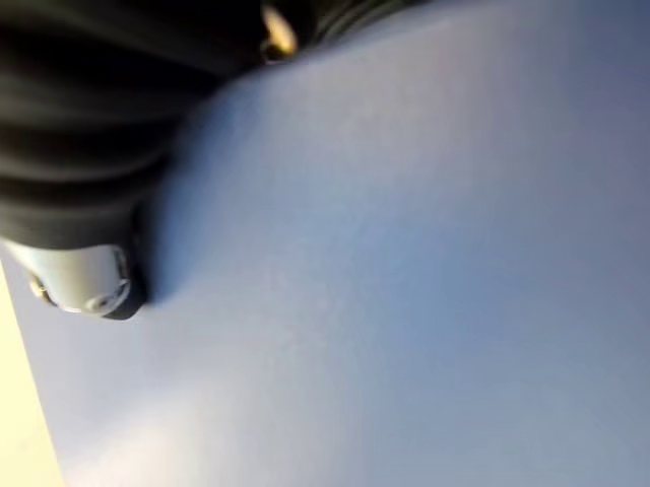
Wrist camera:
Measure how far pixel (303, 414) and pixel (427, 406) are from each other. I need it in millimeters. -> Around 40 millimeters.
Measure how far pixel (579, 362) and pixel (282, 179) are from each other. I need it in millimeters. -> Around 69 millimeters.
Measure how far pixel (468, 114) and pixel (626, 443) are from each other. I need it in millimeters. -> Around 74 millimeters.
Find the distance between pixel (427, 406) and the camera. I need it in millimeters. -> Around 77 millimeters.
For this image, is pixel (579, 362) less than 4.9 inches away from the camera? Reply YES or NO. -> YES.
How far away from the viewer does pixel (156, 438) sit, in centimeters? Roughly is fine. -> Around 18 centimeters.
